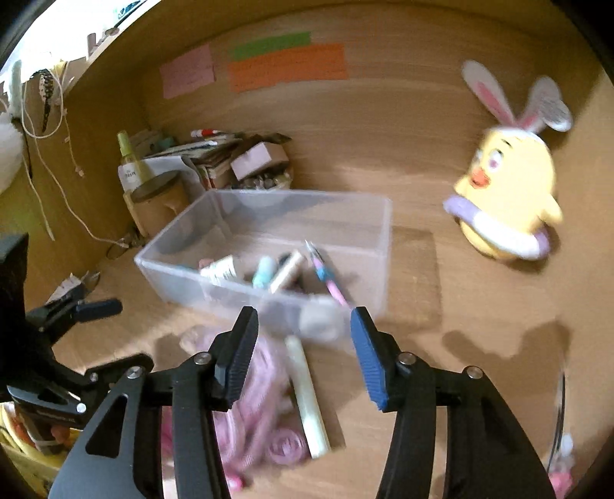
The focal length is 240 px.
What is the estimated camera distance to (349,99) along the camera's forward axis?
12.18 inches

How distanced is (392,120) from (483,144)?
0.147 metres

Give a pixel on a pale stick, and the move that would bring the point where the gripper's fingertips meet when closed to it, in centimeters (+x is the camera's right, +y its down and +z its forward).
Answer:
[307, 395], offset (0.3, 7.5, 3.6)

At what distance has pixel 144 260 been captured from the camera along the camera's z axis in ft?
0.733

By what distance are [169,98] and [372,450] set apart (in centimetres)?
65.2

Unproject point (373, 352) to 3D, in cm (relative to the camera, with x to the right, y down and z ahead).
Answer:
(2.6, 3.7, 8.1)

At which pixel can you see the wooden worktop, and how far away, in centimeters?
(480, 307), 20.9 centimeters

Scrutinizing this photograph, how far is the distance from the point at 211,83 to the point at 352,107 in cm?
27.2

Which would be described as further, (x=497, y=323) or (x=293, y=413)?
(x=497, y=323)

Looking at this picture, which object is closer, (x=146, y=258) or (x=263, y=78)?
(x=146, y=258)

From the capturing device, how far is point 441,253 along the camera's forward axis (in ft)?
0.928

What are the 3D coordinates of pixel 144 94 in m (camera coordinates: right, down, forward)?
(-0.380, -0.385, 0.374)

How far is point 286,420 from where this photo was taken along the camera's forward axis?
0.527 feet

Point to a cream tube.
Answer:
[288, 271]

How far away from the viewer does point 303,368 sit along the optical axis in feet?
0.611

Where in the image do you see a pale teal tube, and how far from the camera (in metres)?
(263,275), 0.268 metres

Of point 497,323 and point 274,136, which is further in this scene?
point 274,136

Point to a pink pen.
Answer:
[326,278]

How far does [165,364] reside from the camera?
207 millimetres

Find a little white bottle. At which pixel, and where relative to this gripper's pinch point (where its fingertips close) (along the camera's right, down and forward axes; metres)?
(221, 269), offset (-0.093, -0.020, 0.126)

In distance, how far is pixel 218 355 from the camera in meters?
0.078

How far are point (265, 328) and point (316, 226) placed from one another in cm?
15.2

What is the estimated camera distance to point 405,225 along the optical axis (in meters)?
0.339
